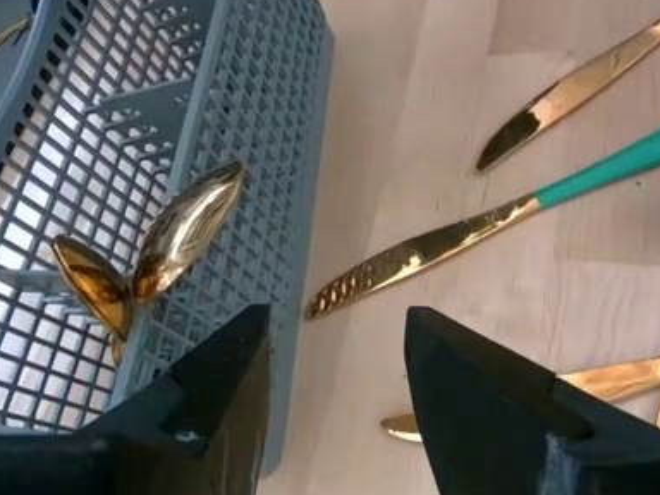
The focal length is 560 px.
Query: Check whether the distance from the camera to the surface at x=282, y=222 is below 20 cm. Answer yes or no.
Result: No
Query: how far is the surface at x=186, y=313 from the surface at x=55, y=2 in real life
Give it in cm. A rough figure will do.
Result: About 18 cm
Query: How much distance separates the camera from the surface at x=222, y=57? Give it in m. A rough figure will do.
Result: About 0.24 m
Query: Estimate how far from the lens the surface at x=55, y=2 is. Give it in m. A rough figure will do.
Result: About 0.26 m
